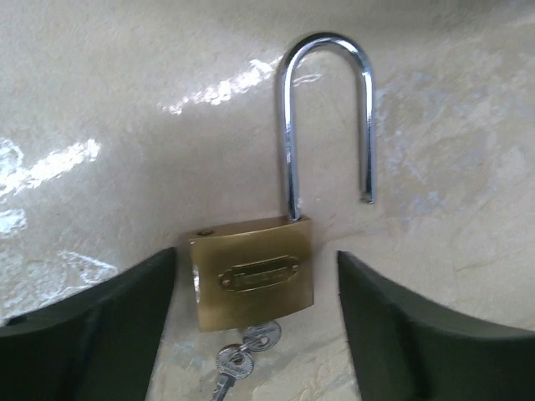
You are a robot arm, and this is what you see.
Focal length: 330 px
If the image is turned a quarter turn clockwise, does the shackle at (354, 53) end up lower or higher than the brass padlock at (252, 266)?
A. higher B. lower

B.

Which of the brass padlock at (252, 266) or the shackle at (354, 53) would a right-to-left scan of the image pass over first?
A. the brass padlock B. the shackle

B.

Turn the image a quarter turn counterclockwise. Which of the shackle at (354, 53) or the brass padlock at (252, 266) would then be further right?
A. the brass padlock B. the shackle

A.

